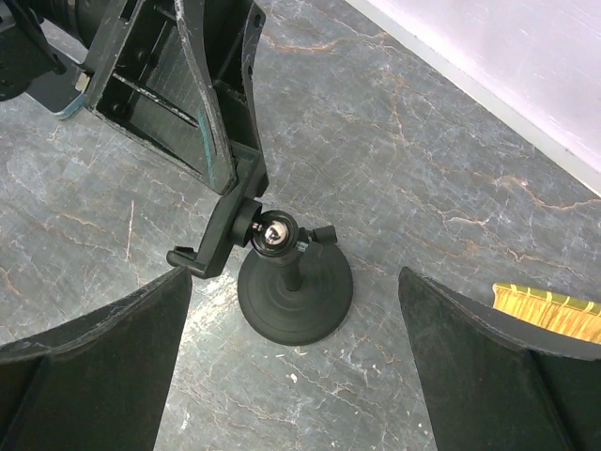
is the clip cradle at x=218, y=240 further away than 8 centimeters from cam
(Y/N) Y
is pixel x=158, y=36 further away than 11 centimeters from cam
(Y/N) Y
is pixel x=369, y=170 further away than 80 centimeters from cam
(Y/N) N
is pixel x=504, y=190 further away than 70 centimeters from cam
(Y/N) N
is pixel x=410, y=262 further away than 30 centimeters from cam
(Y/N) Y
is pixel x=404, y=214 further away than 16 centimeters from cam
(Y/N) Y
